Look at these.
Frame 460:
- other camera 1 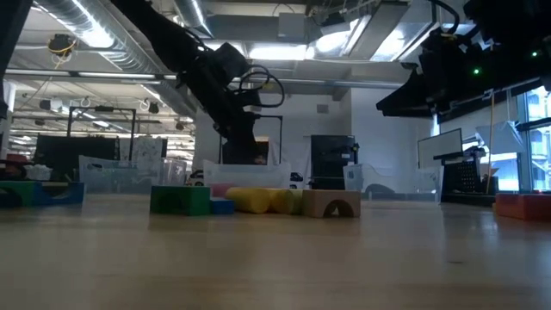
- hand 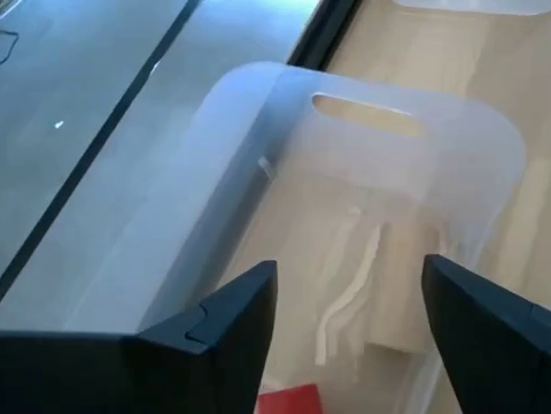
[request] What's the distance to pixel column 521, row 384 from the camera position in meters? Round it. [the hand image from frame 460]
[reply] 0.06 m.
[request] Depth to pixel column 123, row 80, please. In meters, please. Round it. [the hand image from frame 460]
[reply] 1.71 m.
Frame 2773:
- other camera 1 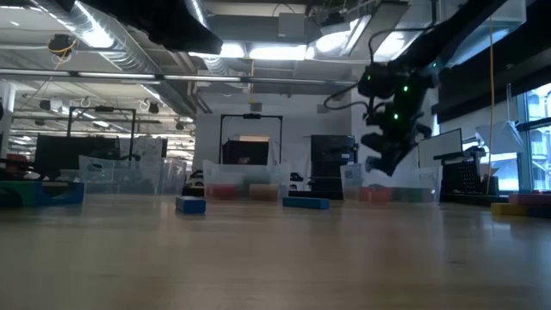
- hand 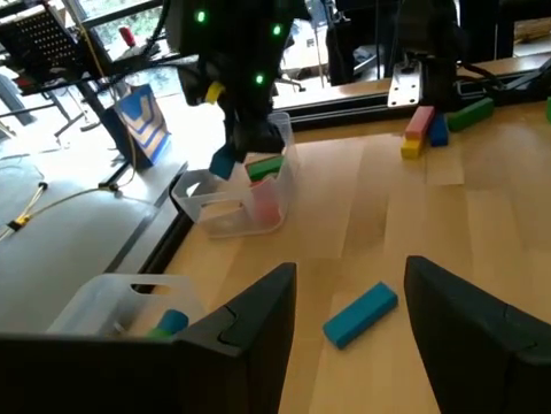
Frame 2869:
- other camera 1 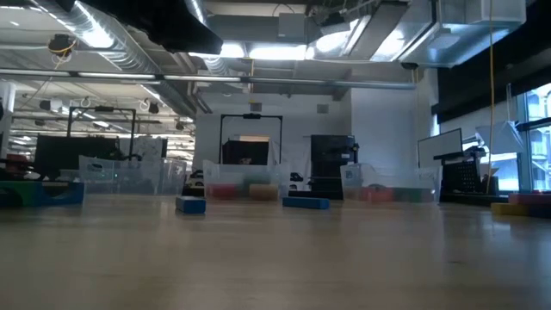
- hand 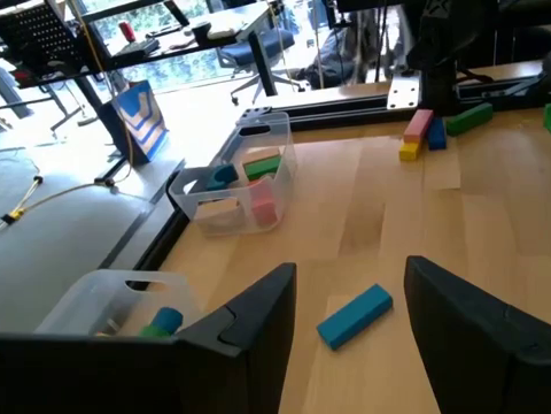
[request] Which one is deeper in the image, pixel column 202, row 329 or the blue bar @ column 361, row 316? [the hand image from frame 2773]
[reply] The blue bar @ column 361, row 316.
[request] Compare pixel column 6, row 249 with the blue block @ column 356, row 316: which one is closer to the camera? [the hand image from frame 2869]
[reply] The blue block @ column 356, row 316.
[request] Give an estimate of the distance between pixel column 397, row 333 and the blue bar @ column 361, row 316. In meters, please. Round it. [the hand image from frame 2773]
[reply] 0.04 m.
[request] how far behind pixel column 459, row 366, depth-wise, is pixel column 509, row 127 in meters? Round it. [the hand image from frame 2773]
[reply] 0.44 m.
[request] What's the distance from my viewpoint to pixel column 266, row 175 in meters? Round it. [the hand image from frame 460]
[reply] 0.24 m.
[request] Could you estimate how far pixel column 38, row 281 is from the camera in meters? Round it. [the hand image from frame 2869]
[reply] 2.07 m.
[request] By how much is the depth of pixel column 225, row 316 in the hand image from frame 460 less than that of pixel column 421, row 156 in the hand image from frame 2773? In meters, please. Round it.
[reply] 0.46 m.
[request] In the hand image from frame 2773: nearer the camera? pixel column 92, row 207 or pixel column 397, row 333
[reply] Pixel column 397, row 333.
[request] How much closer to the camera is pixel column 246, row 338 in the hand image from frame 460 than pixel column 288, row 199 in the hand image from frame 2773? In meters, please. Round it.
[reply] 0.46 m.
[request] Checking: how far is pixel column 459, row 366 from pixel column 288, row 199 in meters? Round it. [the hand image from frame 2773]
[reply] 0.47 m.
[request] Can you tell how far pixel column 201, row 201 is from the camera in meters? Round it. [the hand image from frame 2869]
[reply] 0.50 m.
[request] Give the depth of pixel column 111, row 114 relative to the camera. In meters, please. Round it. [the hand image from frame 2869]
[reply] 2.71 m.
